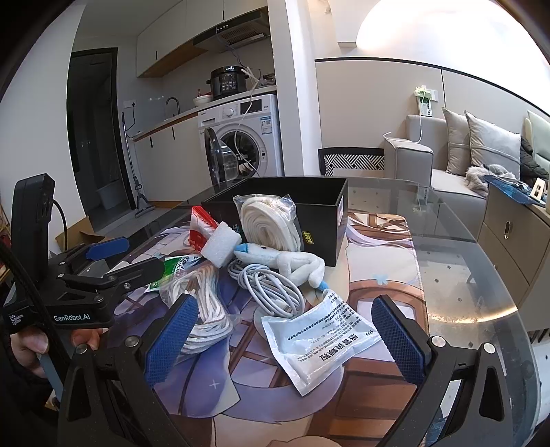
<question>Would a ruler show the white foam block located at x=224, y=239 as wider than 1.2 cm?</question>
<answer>Yes</answer>
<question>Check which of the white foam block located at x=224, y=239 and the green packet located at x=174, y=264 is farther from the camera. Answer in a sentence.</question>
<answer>The green packet lies farther out.</answer>
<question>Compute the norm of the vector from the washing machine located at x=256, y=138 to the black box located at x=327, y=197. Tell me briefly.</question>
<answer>Roughly 106 cm in a straight line.</answer>
